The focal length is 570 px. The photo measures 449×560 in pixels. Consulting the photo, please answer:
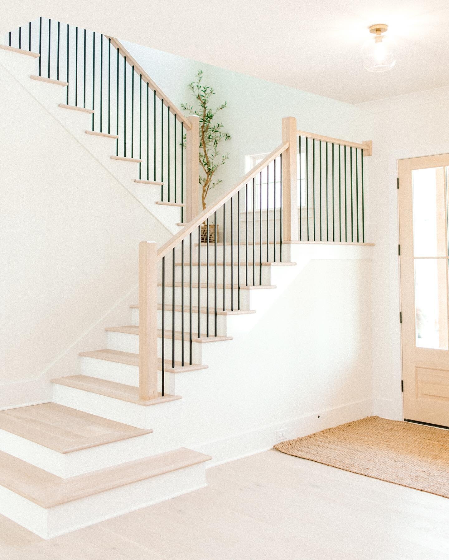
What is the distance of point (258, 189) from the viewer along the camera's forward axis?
22.6 ft

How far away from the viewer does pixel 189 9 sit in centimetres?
320

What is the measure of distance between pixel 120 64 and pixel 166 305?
3.12 m

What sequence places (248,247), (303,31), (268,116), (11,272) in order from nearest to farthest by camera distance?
1. (303,31)
2. (11,272)
3. (248,247)
4. (268,116)

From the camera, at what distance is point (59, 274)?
4.45 metres

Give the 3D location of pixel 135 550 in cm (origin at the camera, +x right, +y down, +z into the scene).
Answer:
(-41, 125, 264)

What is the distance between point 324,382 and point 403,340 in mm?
851

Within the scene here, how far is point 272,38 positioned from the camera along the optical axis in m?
3.63

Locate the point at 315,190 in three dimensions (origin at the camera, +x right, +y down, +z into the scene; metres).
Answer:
(0.93, -0.91, 5.85)

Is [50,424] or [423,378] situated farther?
[423,378]

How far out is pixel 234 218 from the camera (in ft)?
22.0

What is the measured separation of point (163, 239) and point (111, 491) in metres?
2.60

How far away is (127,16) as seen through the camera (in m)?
3.29

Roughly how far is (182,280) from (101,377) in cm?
103

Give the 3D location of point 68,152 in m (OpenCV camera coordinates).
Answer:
(-1.22, -1.00, 4.49)

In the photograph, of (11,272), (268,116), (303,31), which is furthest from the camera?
(268,116)

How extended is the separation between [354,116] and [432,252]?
1534 mm

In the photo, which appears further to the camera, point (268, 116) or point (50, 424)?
point (268, 116)

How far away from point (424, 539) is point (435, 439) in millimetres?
1748

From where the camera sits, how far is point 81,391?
3.95 m

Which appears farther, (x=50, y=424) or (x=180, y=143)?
(x=180, y=143)

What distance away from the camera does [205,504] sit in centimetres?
318

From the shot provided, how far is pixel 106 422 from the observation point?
3.60 metres
